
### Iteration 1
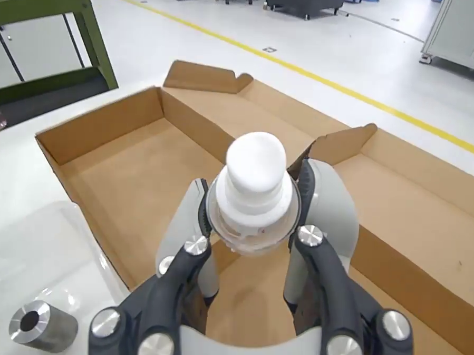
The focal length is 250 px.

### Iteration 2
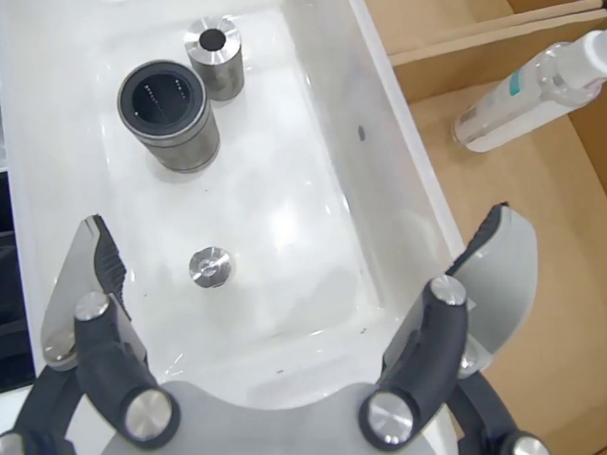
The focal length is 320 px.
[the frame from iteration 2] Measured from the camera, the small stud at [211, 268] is 7in away.
